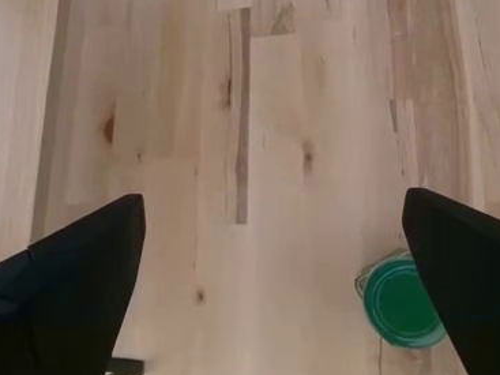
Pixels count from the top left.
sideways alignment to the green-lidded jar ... right: 3 inches
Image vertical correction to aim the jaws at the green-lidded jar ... down
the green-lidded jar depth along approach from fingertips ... 3 inches
